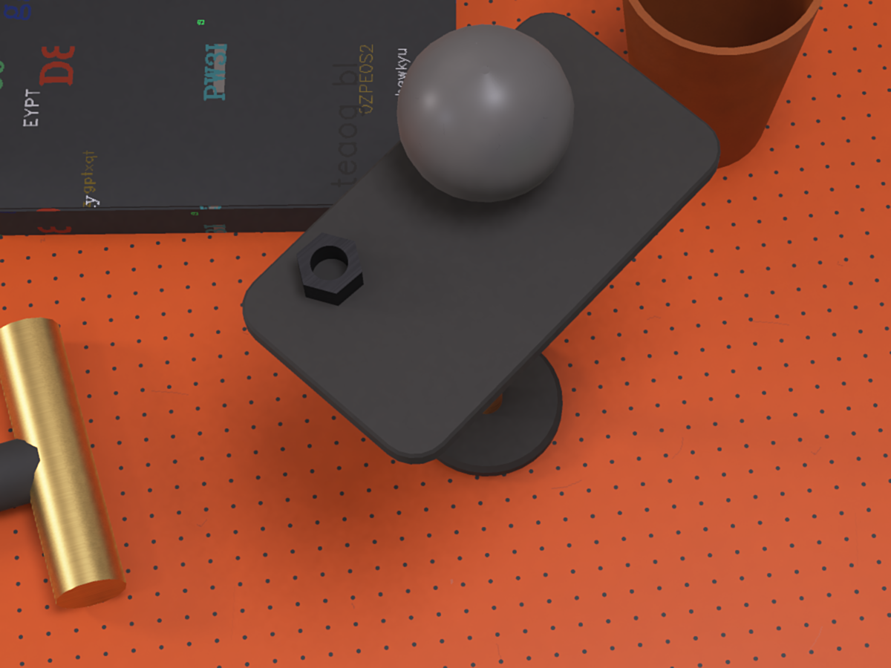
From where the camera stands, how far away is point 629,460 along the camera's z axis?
3.053ft

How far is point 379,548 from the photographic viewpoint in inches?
36.17

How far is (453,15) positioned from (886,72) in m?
0.18

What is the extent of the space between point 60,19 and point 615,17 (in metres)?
0.23

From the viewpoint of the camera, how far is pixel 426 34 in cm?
98.0

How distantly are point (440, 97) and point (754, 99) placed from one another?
0.671 ft

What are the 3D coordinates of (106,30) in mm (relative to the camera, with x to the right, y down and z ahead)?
(-138, -123, 984)

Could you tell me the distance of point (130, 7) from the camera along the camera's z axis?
988 millimetres

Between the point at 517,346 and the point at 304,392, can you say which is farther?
the point at 304,392

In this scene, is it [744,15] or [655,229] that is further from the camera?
[744,15]

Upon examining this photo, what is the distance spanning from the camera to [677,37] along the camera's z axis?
873 millimetres

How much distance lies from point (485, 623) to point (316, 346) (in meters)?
0.18

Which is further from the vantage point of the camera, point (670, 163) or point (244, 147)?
point (244, 147)

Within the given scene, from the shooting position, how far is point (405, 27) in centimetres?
98.1

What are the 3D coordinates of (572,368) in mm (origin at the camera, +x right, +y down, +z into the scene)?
(50, 13, 946)

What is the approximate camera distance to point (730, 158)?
0.97 metres

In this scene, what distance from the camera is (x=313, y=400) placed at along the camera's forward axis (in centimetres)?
94.3

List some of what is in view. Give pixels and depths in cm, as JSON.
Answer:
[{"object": "ball", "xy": [485, 113], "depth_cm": 74.6}]
